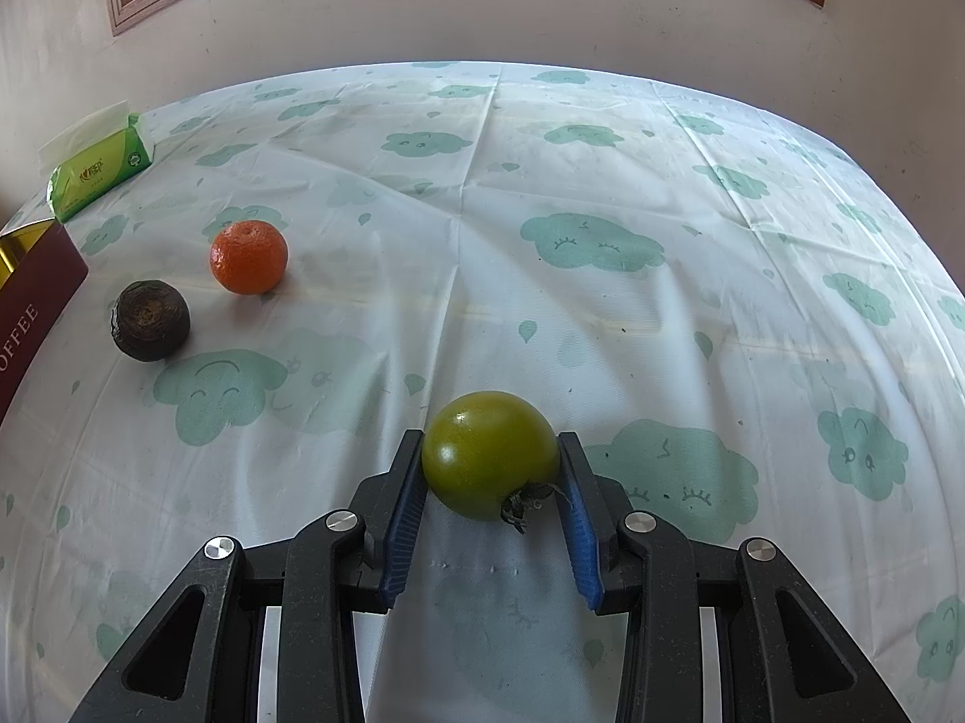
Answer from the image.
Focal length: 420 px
**Question:** Is the green tomato near [487, 445] more than 0.048 m in width? Return a boolean.
**Answer:** false

**Question:** depth of the dark wrinkled fruit near [150, 314]
Round it.
**Answer:** 0.14 m

**Question:** Of the green tomato near [487, 445] and the orange near [248, 256], which has the smaller depth?
**Answer:** the green tomato

